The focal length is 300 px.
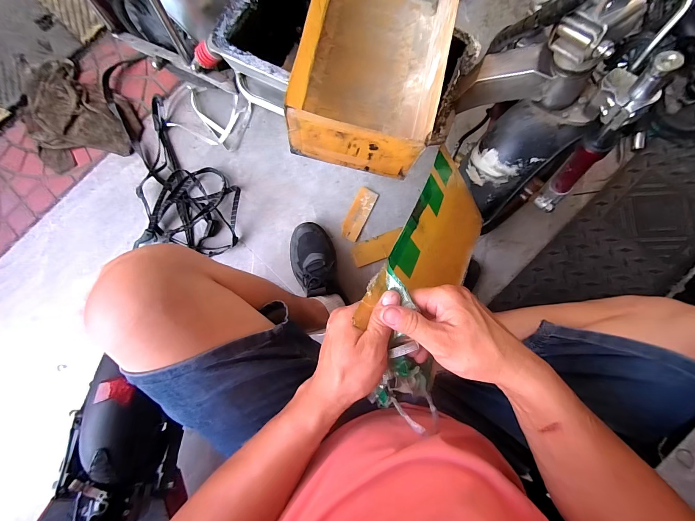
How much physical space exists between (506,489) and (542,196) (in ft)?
1.700

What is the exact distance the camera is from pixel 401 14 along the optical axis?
0.497 metres

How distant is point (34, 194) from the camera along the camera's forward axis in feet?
2.404

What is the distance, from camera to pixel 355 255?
750 mm

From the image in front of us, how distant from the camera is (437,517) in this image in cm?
24.5

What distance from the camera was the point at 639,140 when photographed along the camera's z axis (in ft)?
2.458

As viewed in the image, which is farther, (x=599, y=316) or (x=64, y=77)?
(x=64, y=77)

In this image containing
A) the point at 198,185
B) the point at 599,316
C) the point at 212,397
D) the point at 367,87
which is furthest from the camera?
the point at 198,185

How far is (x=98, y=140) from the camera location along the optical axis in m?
0.729

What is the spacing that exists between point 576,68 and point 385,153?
25.4 cm

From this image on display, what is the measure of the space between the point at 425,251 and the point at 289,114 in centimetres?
24.0

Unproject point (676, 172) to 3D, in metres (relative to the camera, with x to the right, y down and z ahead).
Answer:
(0.824, -0.221, 0.743)

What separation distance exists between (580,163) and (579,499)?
0.461 metres

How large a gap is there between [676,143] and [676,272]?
1.076 ft

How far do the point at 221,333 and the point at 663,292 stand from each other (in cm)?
98.0

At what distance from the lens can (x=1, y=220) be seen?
0.726 meters

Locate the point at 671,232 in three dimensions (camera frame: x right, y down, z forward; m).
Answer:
(0.802, -0.070, 0.733)

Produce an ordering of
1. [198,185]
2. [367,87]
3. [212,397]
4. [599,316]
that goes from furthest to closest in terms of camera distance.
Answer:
1. [198,185]
2. [367,87]
3. [599,316]
4. [212,397]

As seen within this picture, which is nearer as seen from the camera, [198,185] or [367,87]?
[367,87]

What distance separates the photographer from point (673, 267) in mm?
711

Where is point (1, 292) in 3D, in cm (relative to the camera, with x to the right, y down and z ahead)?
(-83.3, 7.8, 71.4)

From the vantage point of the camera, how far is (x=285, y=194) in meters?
0.746

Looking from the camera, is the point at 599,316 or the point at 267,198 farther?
the point at 267,198
